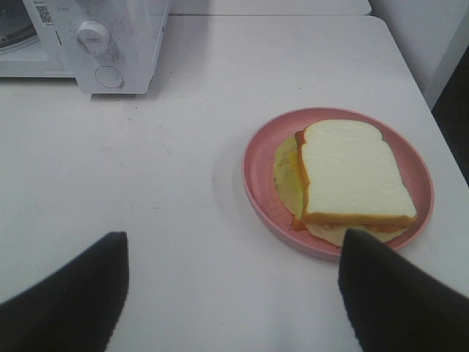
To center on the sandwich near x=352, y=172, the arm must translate right.
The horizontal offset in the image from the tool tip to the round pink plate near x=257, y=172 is 0.03 m right.
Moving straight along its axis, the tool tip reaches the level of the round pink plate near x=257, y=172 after 0.29 m.
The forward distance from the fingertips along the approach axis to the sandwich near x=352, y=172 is 0.24 m.
